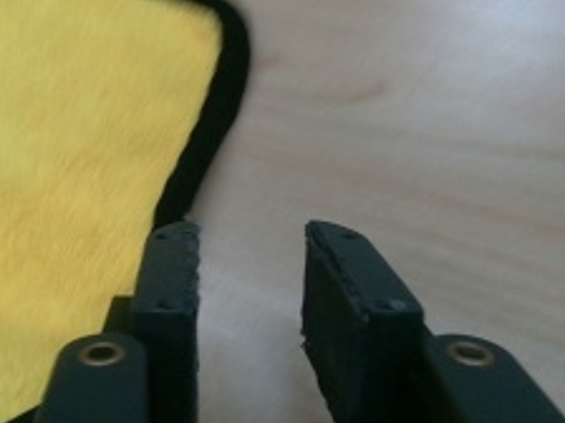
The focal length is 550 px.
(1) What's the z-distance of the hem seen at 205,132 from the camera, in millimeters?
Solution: Roughly 162 mm.
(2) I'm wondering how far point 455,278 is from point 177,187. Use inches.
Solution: Roughly 3.0 in.
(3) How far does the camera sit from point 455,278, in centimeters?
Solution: Roughly 14.0 cm.
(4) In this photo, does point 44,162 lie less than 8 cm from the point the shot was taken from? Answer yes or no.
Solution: No.
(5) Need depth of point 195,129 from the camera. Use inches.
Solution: Roughly 6.4 in.
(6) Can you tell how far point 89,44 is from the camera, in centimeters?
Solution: Roughly 18.0 cm.
